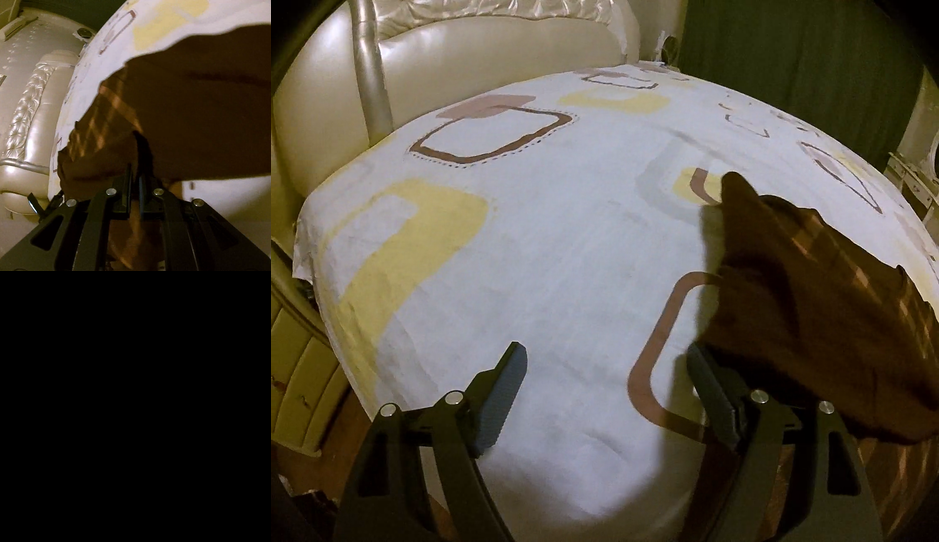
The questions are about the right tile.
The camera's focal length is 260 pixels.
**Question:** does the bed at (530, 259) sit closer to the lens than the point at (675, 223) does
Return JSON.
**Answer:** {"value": true}

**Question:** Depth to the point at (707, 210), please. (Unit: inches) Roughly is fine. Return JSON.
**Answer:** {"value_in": 8}

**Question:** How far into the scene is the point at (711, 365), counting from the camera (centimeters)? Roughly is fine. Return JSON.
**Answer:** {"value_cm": 9}

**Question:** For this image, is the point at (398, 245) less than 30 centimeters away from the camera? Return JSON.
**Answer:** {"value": true}

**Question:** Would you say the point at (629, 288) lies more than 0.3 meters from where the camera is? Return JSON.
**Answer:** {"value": false}

